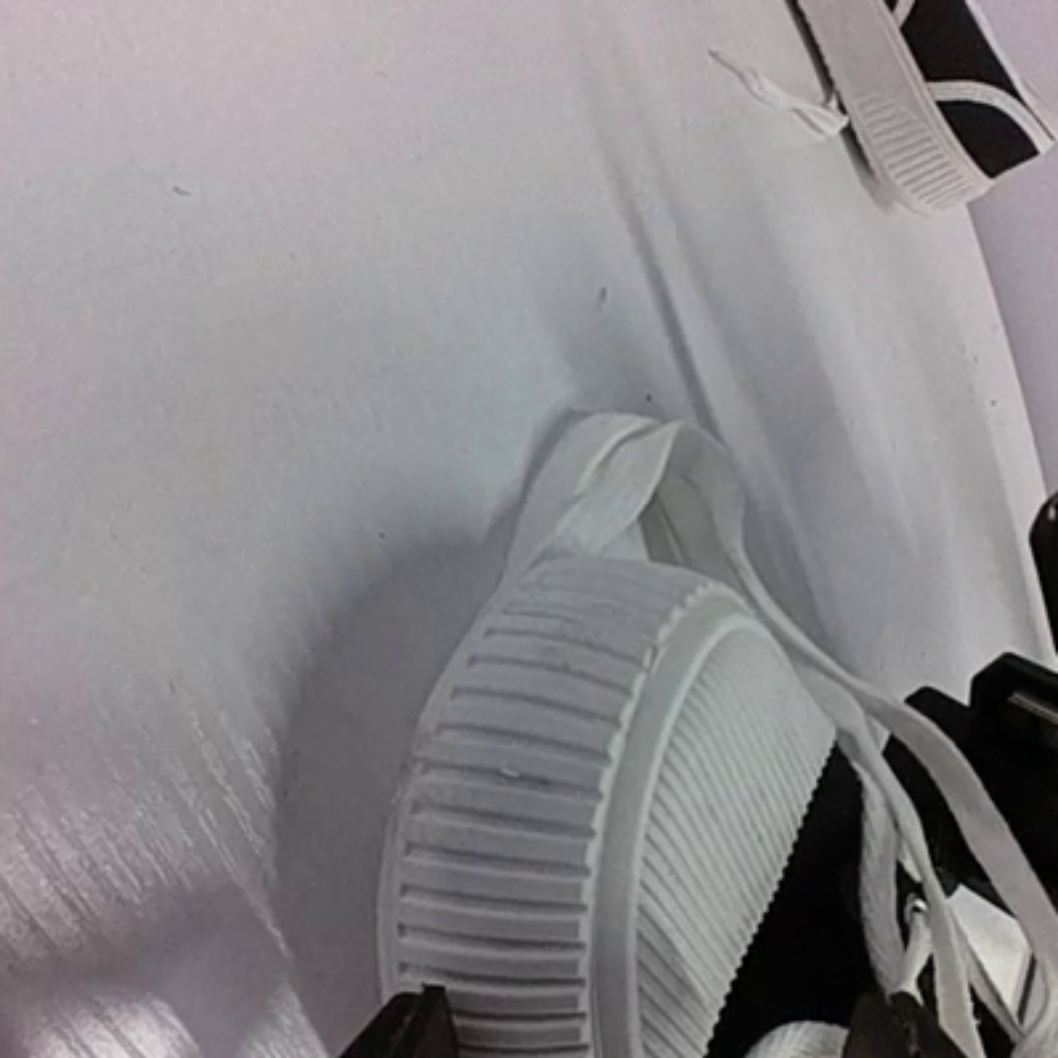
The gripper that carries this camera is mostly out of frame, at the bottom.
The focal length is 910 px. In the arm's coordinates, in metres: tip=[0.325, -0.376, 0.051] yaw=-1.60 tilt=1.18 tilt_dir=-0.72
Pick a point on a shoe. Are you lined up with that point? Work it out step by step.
Shoe: pixel (942, 112)
Going straight down, the gripper lands at: (655, 1028)
Offset right in the picture ≈ 0.178 m
Offset up in the picture ≈ 0.306 m
Picture right, in the arm's axes = (cos(yaw), sin(yaw)) = (cos(-1.60), sin(-1.60)) = (-0.029, -1.000)
Picture up, in the arm's axes = (-sin(yaw), cos(yaw)) = (1.000, -0.029)
Move = offset right × picture right + offset up × picture up = 0.178 × (-0.029, -1.000) + 0.306 × (1.000, -0.029) = (0.301, -0.187) m
Target = tip + move = (0.325, -0.376) + (0.301, -0.187) = (0.626, -0.563) m
Length of the move = √(0.301² + (-0.187)²) = 0.354 m
Lined up (within 0.02 m)? 0.354 ≥ 0.02, so no
